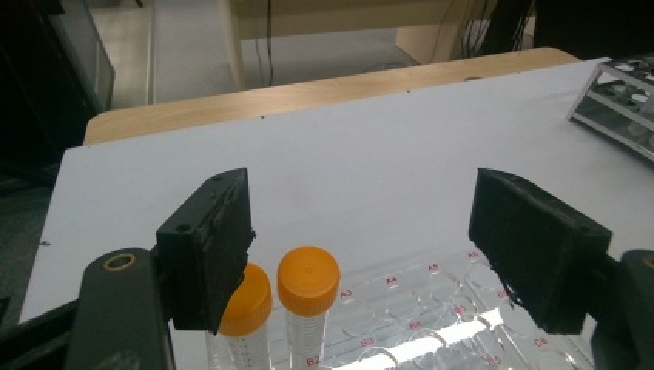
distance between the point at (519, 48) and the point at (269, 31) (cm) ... 106.2
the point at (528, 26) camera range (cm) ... 137.5
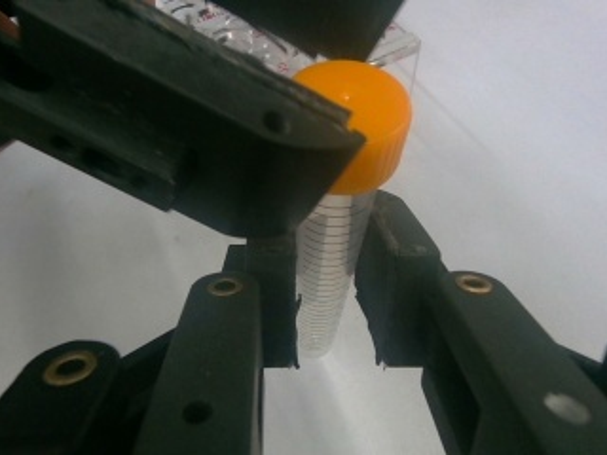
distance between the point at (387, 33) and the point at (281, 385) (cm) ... 14.8
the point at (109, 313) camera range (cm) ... 18.8
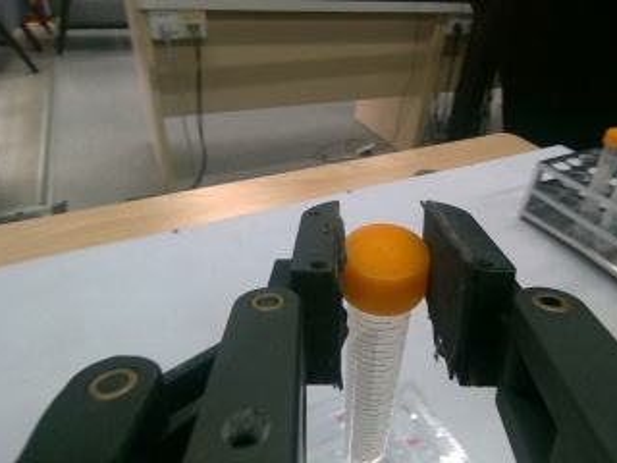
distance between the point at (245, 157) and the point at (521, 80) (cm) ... 122.0
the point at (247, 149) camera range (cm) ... 208.1
